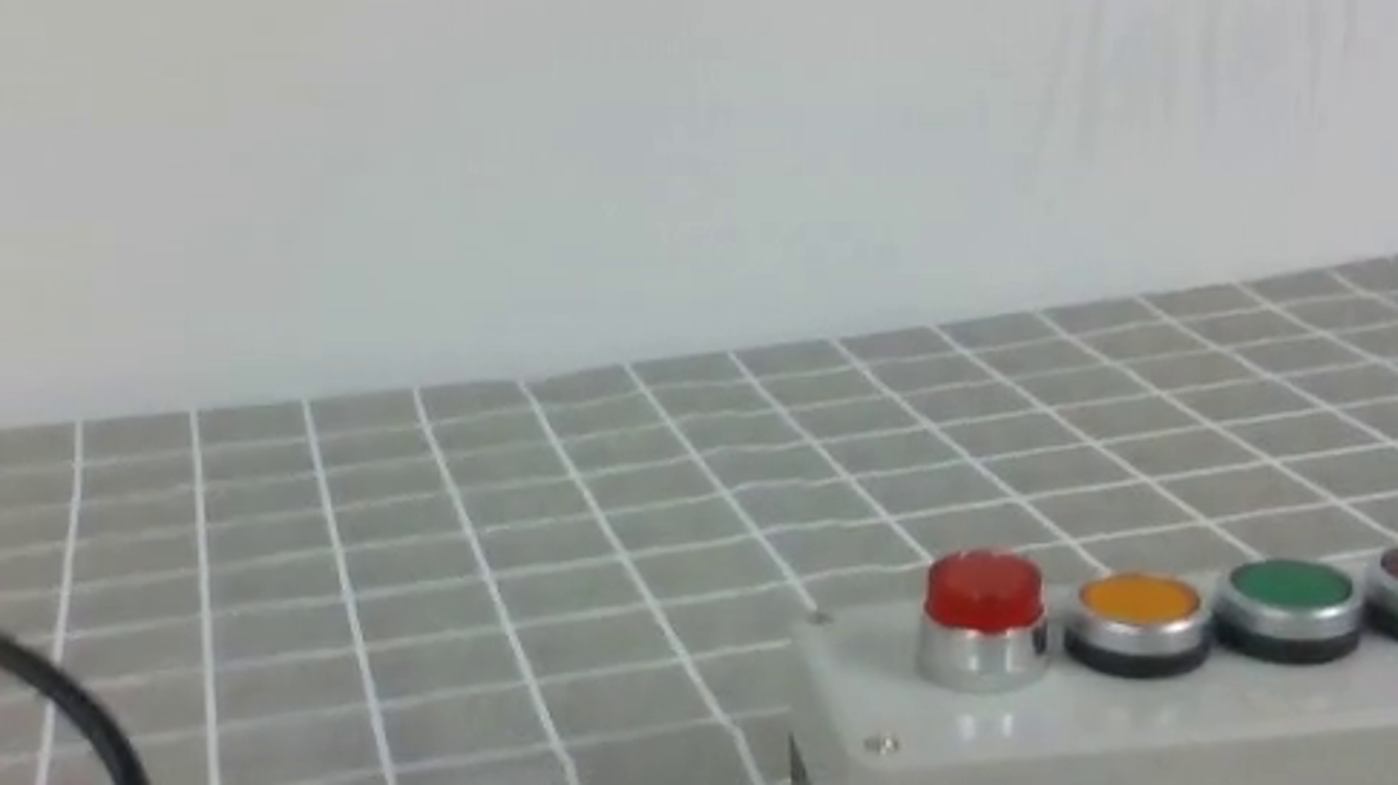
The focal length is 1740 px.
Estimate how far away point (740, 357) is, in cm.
80.0
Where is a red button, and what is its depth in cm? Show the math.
Location: (988, 593)
Endpoints: (927, 592), (1042, 592)
Size in the image = 1042 - 927 = 115 px
True size: about 2.4 cm
Depth = focal length * true size / size in the image = 1740 * 2.4 / 115 = 36.3 cm
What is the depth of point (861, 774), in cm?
35.8
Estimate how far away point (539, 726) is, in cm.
51.2
